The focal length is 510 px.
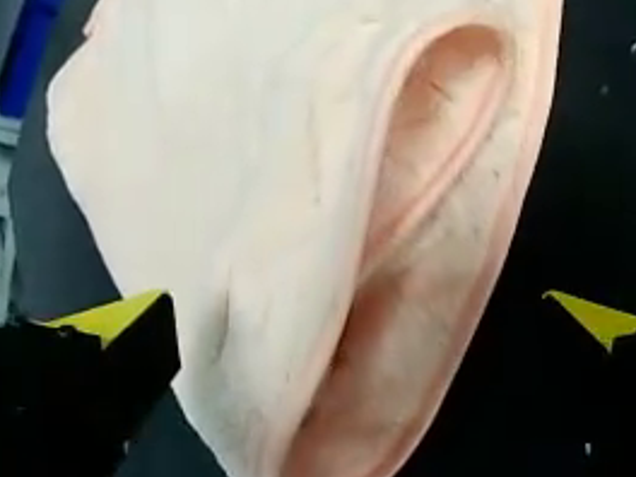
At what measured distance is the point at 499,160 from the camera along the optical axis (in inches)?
4.96

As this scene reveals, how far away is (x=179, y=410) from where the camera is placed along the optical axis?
257 mm

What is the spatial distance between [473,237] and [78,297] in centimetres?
36.2

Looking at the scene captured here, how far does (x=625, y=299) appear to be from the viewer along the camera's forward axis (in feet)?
0.355

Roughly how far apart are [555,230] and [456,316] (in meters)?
0.035

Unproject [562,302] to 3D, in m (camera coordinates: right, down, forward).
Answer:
(0.052, 0.016, 0.100)

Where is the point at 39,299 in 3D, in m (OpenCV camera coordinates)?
(-0.295, 0.078, 0.483)

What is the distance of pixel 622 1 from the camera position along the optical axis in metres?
0.109

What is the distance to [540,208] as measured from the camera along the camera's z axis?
0.419 ft

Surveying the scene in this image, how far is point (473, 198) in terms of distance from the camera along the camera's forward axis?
5.09 inches

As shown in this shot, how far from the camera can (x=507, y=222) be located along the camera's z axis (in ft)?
0.414

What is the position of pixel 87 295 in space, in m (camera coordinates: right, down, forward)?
(-0.182, 0.052, 0.376)

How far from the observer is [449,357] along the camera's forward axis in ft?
0.439

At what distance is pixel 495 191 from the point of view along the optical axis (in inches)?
5.00
